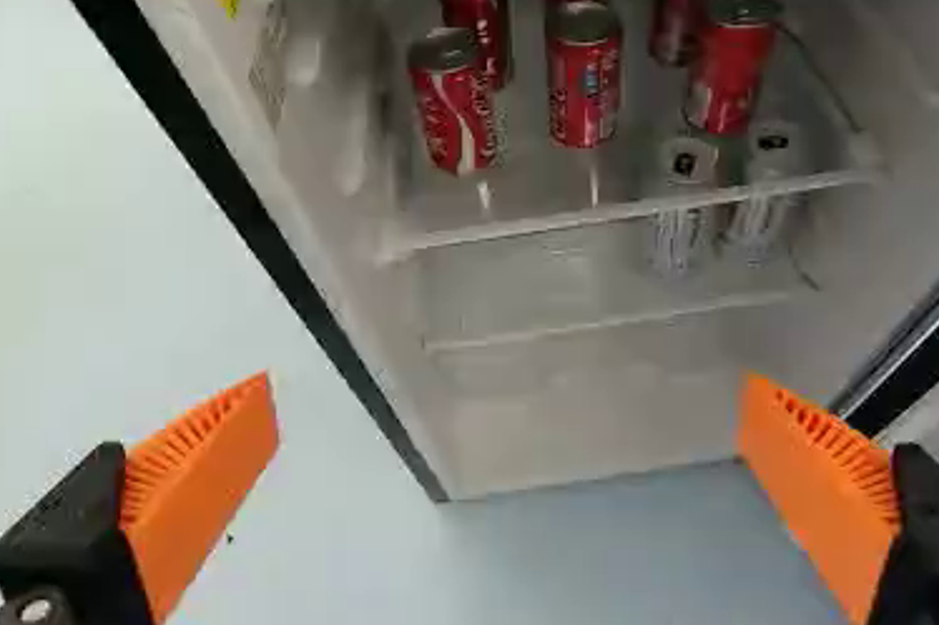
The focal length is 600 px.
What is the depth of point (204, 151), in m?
0.259
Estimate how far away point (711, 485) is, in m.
0.715
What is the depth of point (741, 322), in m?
0.738
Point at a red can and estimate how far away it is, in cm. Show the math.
Location: (741, 16)
Opposite edges: (701, 54), (762, 69)
Apparent size = √((762 − 701)² + (69 − 54)²) = 63 px
Actual size ≈ 4.7 cm
Depth = focal length × actual size ÷ apparent size = 600 × 4.7 ÷ 63 = 44.8 cm
